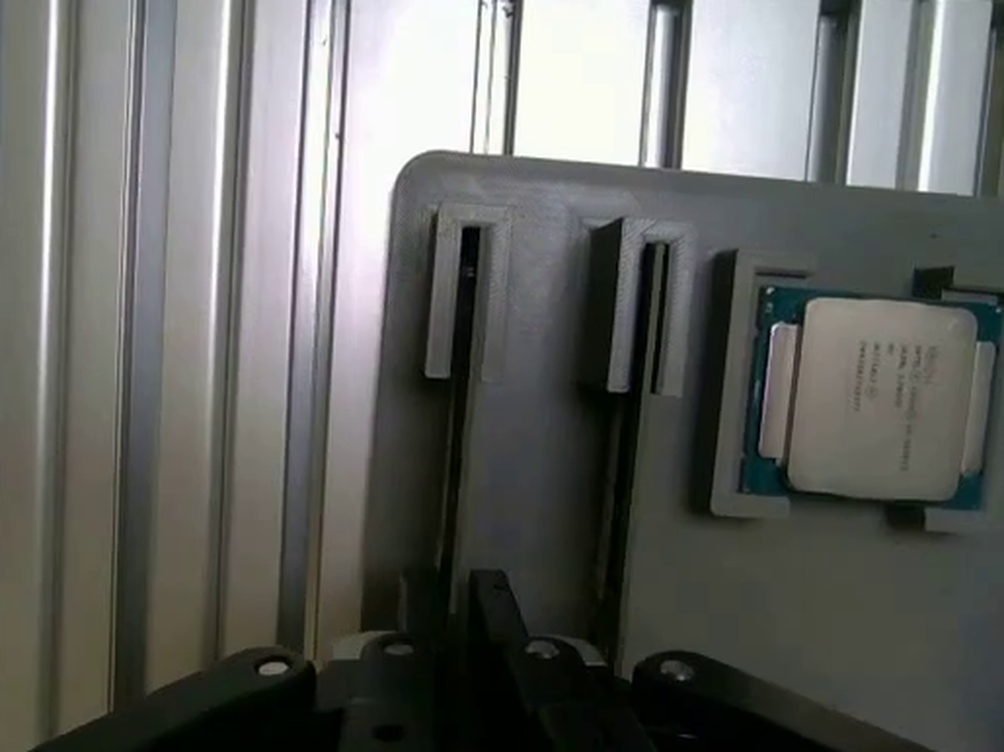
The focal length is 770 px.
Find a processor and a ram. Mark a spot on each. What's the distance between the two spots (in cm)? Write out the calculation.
Processor: pixel (876, 396), depth ≈ 16.1 cm
Ram: pixel (453, 441), depth ≈ 17.2 cm
Offset in the image plane ≈ 9.0 cm
Depth offset = 17.2 − 16.1 = 1.1 cm
Distance = √(offset in the image plane² + depth offset²) = √(9.0² + 1.1²) = 9.1 cm
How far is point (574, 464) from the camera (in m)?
0.17
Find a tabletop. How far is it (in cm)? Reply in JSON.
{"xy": [6, 382], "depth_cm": 18.2}
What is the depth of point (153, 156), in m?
0.18
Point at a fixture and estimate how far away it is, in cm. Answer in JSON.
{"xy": [554, 542], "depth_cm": 17.6}
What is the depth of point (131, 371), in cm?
18.3
